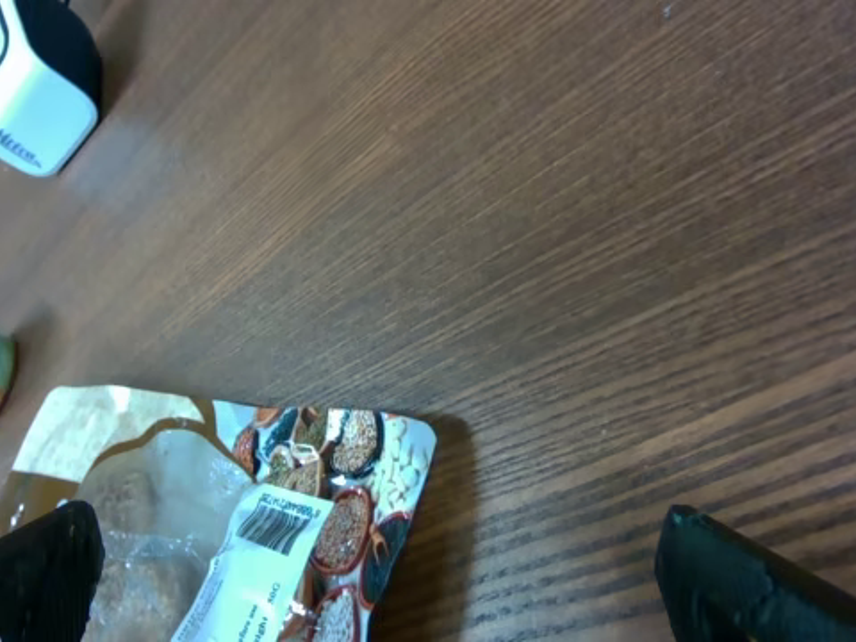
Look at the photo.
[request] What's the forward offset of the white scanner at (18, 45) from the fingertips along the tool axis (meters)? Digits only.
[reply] 0.341
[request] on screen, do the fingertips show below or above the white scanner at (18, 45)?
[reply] Below
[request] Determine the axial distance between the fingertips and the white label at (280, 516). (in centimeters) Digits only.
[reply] 5.3
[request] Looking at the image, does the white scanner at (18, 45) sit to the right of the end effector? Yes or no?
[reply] No
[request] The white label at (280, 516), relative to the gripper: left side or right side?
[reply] left
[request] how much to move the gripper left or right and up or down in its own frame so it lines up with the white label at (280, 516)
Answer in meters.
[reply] left: 0.028 / down: 0.047
